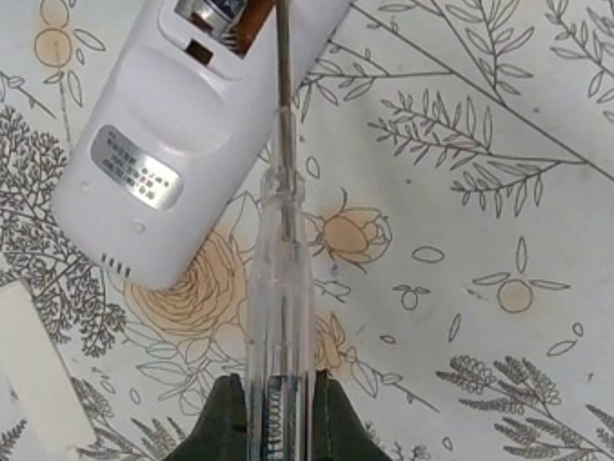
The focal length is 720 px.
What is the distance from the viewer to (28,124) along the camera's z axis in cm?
22.3

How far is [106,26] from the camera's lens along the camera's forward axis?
21.0 cm

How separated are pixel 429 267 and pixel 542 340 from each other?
0.118 ft

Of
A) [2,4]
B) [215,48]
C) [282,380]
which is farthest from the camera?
[2,4]

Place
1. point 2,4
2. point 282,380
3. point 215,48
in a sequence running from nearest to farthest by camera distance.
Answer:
point 282,380 → point 215,48 → point 2,4

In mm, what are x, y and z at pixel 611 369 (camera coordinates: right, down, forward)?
(81, 37, 188)

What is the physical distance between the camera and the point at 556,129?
18.1cm

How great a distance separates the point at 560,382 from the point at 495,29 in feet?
0.308

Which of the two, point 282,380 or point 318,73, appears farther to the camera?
point 318,73

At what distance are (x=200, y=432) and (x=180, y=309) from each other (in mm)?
116

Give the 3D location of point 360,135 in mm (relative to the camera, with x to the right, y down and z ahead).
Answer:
(14, -25, 195)

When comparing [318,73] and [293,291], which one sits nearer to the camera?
[293,291]

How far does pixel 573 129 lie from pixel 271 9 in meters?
0.079

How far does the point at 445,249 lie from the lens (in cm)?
19.5

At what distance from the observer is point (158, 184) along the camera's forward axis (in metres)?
0.192

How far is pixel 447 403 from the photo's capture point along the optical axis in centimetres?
20.2

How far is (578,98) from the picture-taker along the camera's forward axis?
0.179 m

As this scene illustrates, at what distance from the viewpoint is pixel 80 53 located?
21.4cm

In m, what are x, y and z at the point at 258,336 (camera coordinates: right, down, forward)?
(-0.010, 0.021, 0.142)

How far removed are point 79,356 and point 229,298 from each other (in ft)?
0.199

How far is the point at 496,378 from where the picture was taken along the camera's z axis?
0.197 meters

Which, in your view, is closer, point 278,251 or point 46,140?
point 278,251

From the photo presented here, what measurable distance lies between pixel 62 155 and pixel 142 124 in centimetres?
4.6
